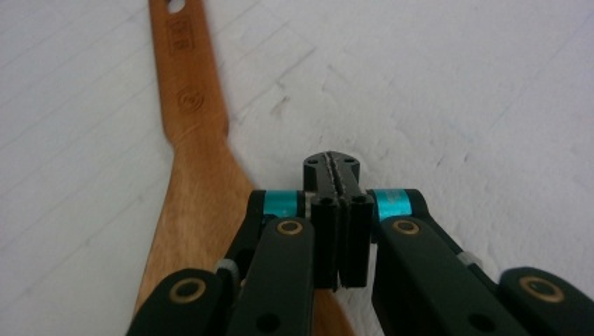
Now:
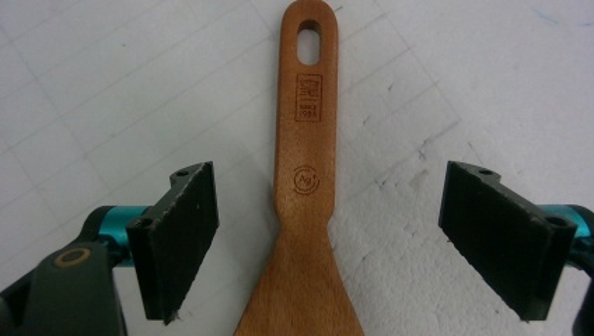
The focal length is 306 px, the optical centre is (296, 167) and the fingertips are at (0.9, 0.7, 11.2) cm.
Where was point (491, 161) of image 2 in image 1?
[356, 78]
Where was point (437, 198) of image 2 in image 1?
[303, 121]
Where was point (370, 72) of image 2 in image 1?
[222, 26]
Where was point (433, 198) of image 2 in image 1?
[299, 122]
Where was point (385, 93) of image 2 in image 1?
[238, 40]
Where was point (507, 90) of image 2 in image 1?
[360, 15]
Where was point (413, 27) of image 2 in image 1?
out of view
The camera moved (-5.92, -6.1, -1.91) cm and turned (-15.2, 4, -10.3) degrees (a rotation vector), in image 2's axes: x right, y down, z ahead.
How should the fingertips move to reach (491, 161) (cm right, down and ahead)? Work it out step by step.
In image 1: (356, 78)
Lens distortion: small
With the camera's turn undone = (356, 78) rotated by (15.2, -4, 10.3) degrees = (364, -5)
Disparity in y = -5 − 161 = -166 px
Pixels from centre = -5 − 167 = -172 px
Depth = (focal length × move down − pixels from centre × move ahead) / disparity = (306 × (-6.1) − (-172) × (-1.91)) / (-166) = (-1866.6 − 328.52) / (-166) = -2195.12 / (-166) = 13.2 cm
Right of the camera = (x − centre x) × depth / focal length = (491 − 296) × 13.2 / 306 = 8.4 cm
Down from the camera = (y − centre y) × depth / focal length = (161 − 167) × 13.2 / 306 = -0.3 cm
Offset = (right, down, depth) − fingertips = (8.4, -0.3, 13.2) − (0.9, 0.7, 11.2) = (7.5, -1.0, 2.0) cm
Between the fingers? no
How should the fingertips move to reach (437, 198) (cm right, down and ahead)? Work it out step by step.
In image 1: (303, 121)
Lens distortion: small
With the camera's turn undone = (303, 121) rotated by (15.2, -4, 10.3) degrees = (298, 33)
Disparity in y = 33 − 198 = -165 px
Pixels from centre = 33 − 167 = -134 px
Depth = (focal length × move down − pixels from centre × move ahead) / disparity = (306 × (-6.1) − (-134) × (-1.91)) / (-165) = (-1866.6 − 255.94) / (-165) = -2122.54 / (-165) = 12.9 cm
Right of the camera = (x − centre x) × depth / focal length = (437 − 296) × 12.9 / 306 = 5.9 cm
Down from the camera = (y − centre y) × depth / focal length = (198 − 167) × 12.9 / 306 = 1.3 cm
Offset = (right, down, depth) − fingertips = (5.9, 1.3, 12.9) − (0.9, 0.7, 11.2) = (5.0, 0.6, 1.7) cm
Between the fingers? no
